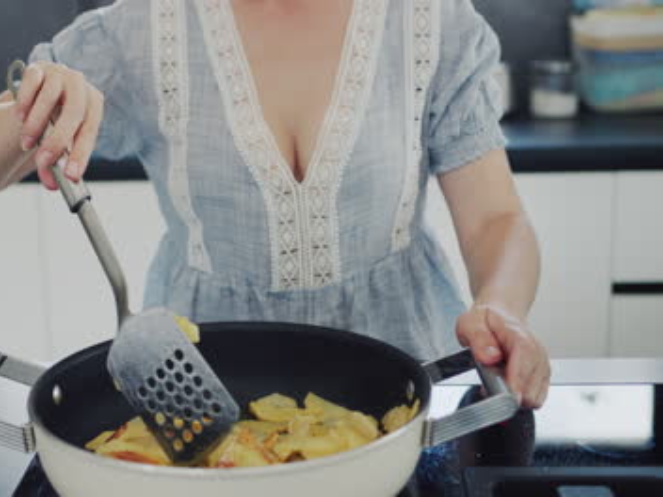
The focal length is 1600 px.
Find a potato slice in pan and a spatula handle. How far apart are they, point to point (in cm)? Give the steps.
Potato slice in pan: at (275, 409), depth ≈ 120.4 cm
Spatula handle: at (83, 211), depth ≈ 112.3 cm
Difference across the image ≈ 20.1 cm
Depth difference = 120.4 - 112.3 = 8.1 cm
Total distance = √(difference across the image² + depth difference²) = √(20.1² + 8.1²) = 21.7 cm
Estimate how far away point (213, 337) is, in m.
1.211
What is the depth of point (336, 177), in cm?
144.9
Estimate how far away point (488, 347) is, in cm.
114.3
